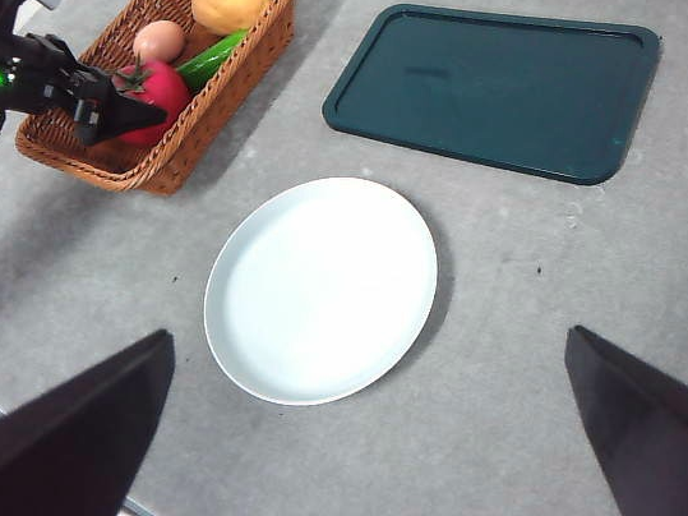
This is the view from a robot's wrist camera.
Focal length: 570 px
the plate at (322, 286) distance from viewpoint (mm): 446
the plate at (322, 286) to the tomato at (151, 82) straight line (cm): 25.6
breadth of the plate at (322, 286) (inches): 7.3
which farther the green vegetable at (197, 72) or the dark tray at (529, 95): green vegetable
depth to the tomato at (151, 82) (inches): 21.0
